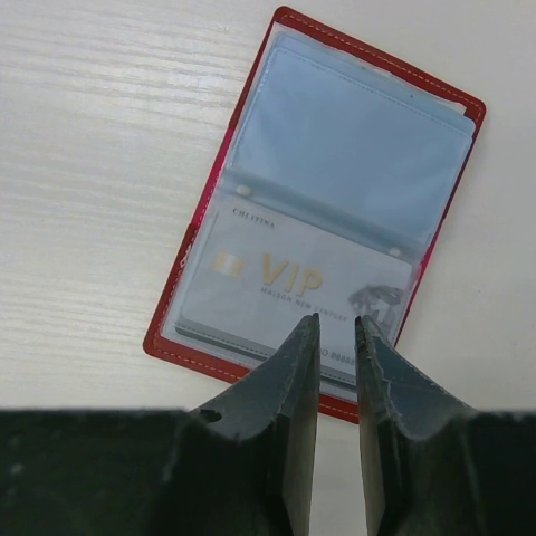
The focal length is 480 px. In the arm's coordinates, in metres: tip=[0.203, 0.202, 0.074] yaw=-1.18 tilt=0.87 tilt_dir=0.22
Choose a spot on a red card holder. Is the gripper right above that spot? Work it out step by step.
Red card holder: at (194, 357)
Going straight down, the gripper lands at: (310, 305)
Gap right in the image ≈ -0.048 m
Gap up in the image ≈ -0.021 m
Image right, in the arm's axes = (cos(yaw), sin(yaw)) = (cos(-1.18), sin(-1.18)) = (0.381, -0.925)
Image up, in the arm's axes = (-sin(yaw), cos(yaw)) = (0.925, 0.381)
Move = gap right * image right + gap up * image up = -0.048 * (0.381, -0.925) + (-0.021) * (0.925, 0.381) = (-0.038, 0.036) m
Target = tip + move = (0.203, 0.202) + (-0.038, 0.036) = (0.165, 0.238) m
Length of the move = sqrt((-0.038)^2 + 0.036^2) = 0.052 m
Lined up (within 0.02 m)? 0.052 >= 0.02, so no
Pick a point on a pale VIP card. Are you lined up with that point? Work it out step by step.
Pale VIP card: at (273, 270)
Going straight down, the gripper lands at: (310, 305)
Gap right in the image ≈ -0.016 m
Gap up in the image ≈ 0.014 m
Image right, in the arm's axes = (cos(yaw), sin(yaw)) = (cos(-1.18), sin(-1.18)) = (0.381, -0.925)
Image up, in the arm's axes = (-sin(yaw), cos(yaw)) = (0.925, 0.381)
Move = gap right * image right + gap up * image up = -0.016 * (0.381, -0.925) + 0.014 * (0.925, 0.381) = (0.007, 0.020) m
Target = tip + move = (0.203, 0.202) + (0.007, 0.020) = (0.210, 0.222) m
Length of the move = sqrt(0.007^2 + 0.020^2) = 0.021 m
Lined up (within 0.02 m)? 0.021 >= 0.02, so no
